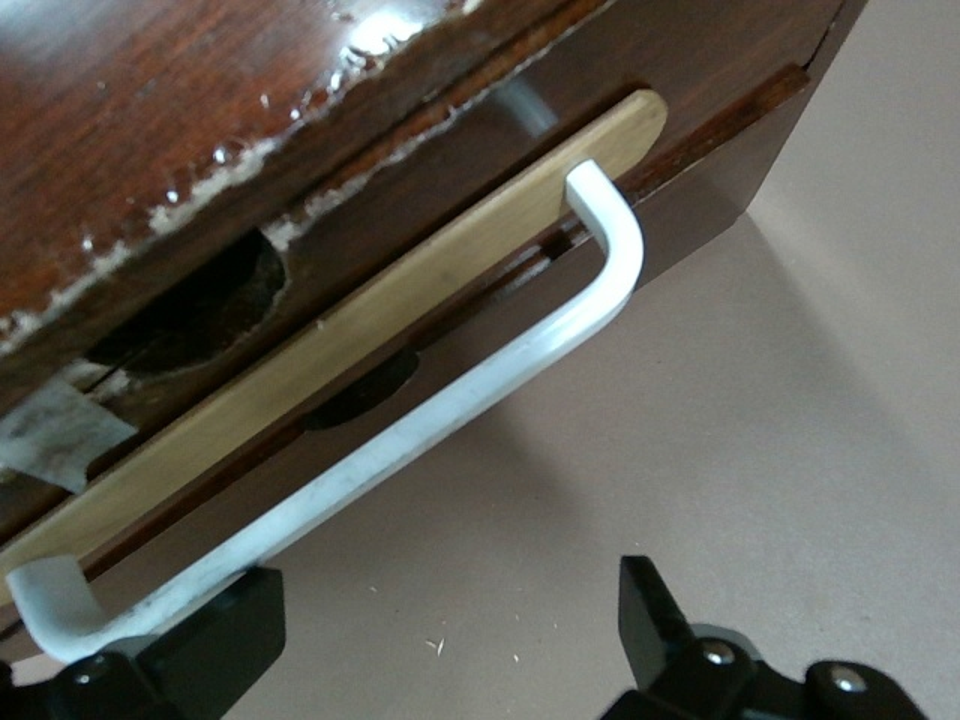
Tell me whether the drawer located at (323, 377) is above or below the gripper axis in the wrist view, and how far. (in mm) Up: 61 mm
In the photo, does the drawer located at (323, 377) appear to the left of the hand? Yes
Tell me how far into the scene the drawer located at (323, 377) sits, measured from the camera. (in mm) 142 mm
